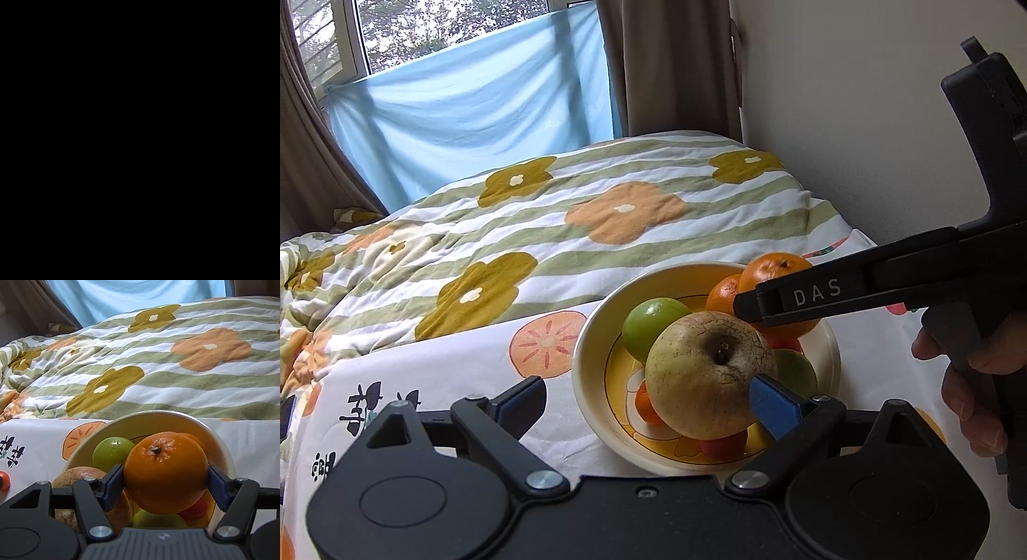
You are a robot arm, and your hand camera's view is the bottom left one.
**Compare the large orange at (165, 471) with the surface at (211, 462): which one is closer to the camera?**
the large orange at (165, 471)

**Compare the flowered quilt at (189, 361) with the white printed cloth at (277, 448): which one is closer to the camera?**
the white printed cloth

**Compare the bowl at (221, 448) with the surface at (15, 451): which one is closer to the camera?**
the bowl at (221, 448)

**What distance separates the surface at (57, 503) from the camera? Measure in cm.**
8.9 centimeters

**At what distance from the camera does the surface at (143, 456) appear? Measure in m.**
0.126 meters

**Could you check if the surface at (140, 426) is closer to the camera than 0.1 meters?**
no

